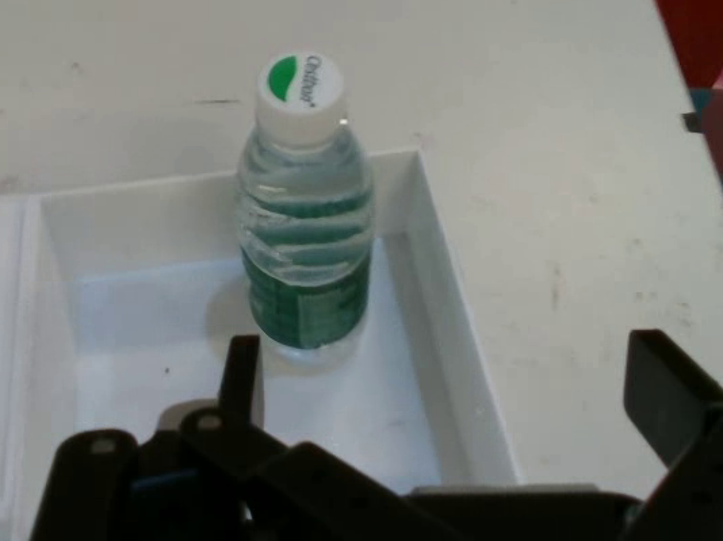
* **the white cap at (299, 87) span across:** 1.2 inches
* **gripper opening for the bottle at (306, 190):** 2.2 inches
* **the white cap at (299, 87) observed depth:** 11.2 inches
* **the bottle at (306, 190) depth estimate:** 12.3 inches
